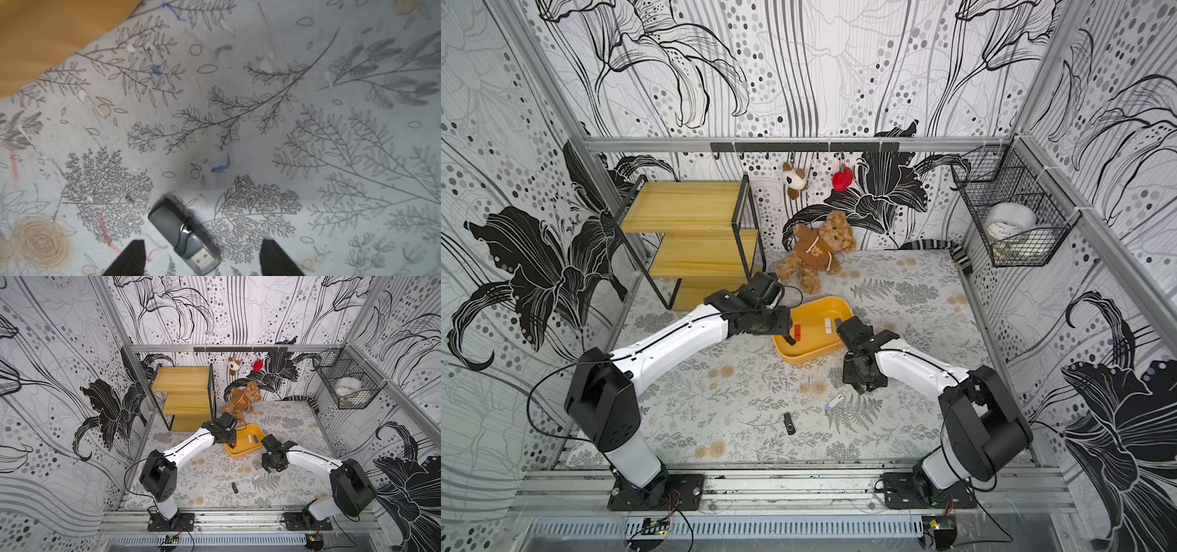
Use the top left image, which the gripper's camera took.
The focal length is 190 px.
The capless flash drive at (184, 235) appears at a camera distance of 12cm.
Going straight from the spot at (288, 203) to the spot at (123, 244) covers 11cm.
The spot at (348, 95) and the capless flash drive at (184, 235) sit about 12cm from each other.
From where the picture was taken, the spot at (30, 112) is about 10cm away.
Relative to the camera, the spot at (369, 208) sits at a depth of 13cm.
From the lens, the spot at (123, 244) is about 12cm away.
